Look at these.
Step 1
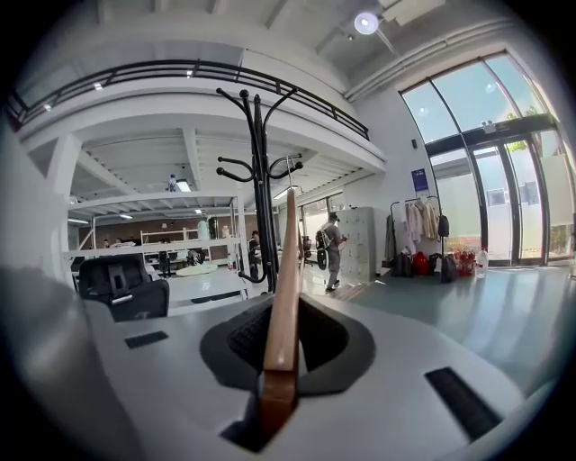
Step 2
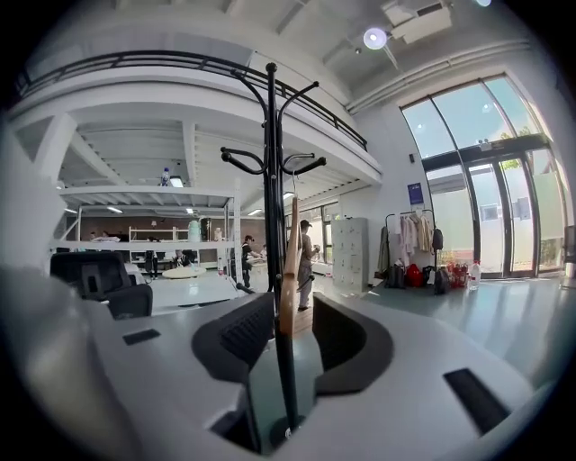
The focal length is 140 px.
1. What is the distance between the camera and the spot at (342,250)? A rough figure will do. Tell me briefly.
It's about 342 centimetres away.
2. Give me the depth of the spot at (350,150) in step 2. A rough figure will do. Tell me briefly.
Estimated at 210 centimetres.
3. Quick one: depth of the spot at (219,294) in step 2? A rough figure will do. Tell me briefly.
That's 98 centimetres.
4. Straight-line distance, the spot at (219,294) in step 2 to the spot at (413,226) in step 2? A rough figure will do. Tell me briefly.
Estimated: 324 centimetres.
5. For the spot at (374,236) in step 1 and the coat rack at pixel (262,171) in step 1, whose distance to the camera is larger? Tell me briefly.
The spot at (374,236) in step 1 is the farther one.
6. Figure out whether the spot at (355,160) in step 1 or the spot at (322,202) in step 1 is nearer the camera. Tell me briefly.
The spot at (355,160) in step 1.
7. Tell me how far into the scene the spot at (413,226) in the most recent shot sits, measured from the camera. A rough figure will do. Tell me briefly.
Looks like 209 centimetres.
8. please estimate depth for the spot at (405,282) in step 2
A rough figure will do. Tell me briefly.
Estimated at 215 centimetres.
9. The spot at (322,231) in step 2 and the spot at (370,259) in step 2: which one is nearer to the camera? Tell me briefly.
Going with the spot at (370,259) in step 2.
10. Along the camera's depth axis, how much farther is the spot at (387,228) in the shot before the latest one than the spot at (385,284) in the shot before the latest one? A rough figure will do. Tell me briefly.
by 51 centimetres
